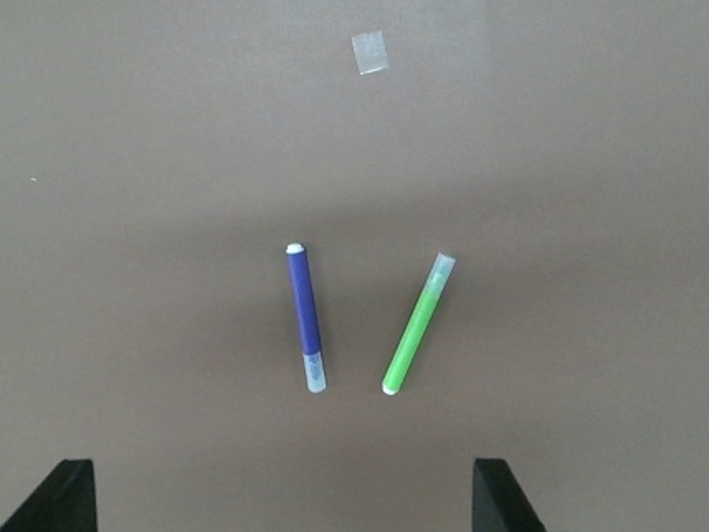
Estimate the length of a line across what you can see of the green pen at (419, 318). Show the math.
True span ≈ 13.3 cm
Edges: (387, 393), (447, 256)
Span in the image = √((447 - 387)² + (393 - 256)²) = 150 px
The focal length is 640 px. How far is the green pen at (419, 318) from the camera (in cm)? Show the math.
Depth = focal length × true span / span in the image = 640 × 13.3 / 150 = 56.7 cm
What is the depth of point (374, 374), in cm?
56.7
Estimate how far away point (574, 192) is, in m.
0.53
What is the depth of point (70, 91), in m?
0.53
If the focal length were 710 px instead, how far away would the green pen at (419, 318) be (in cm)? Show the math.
Depth = focal length × true span / span in the image = 710 × 13.3 / 150 = 63.0 cm
